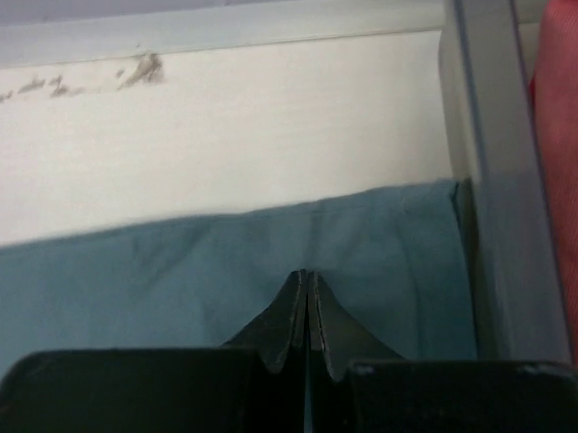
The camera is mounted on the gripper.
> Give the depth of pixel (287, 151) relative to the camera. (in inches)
6.4 inches.
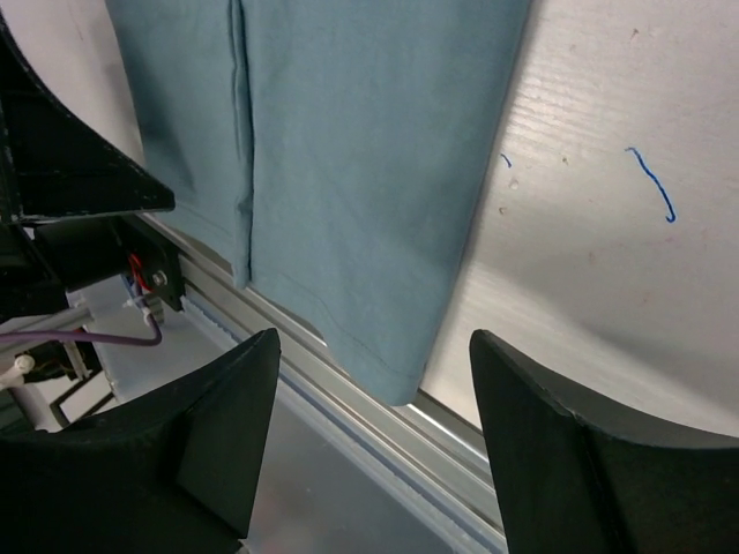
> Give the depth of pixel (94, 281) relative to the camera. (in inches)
15.5 inches.
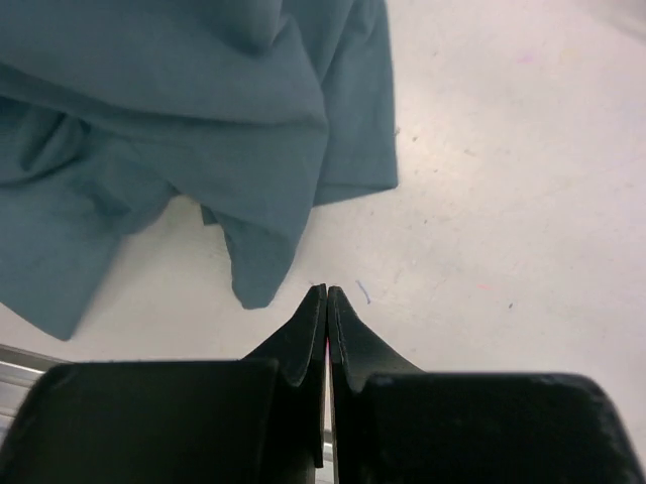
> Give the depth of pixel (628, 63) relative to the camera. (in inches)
12.6 inches.
